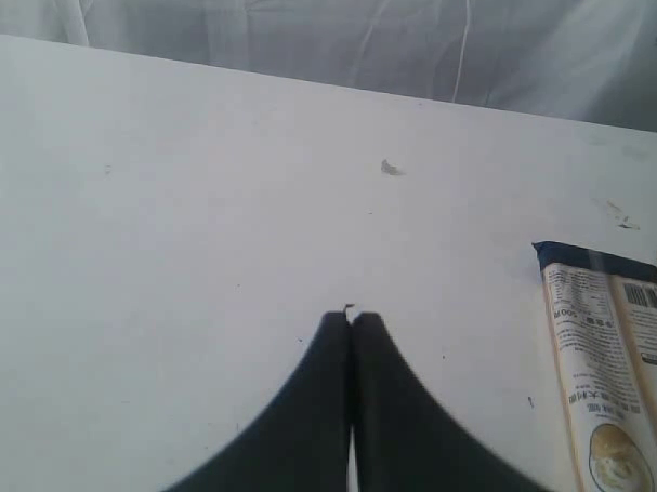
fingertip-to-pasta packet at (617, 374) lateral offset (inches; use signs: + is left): -6.3
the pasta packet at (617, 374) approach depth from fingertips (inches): 6.5
